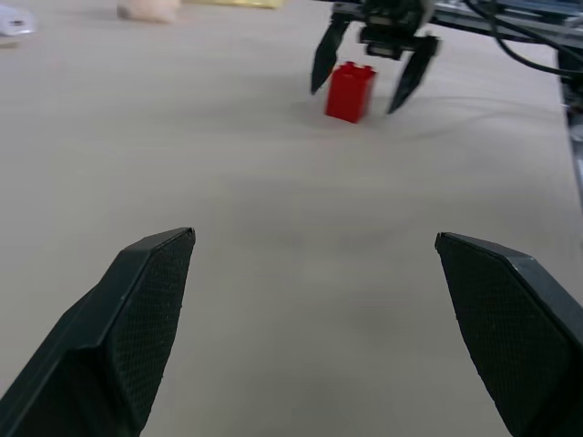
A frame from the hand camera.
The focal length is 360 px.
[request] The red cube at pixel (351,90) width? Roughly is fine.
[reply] 0.04 m
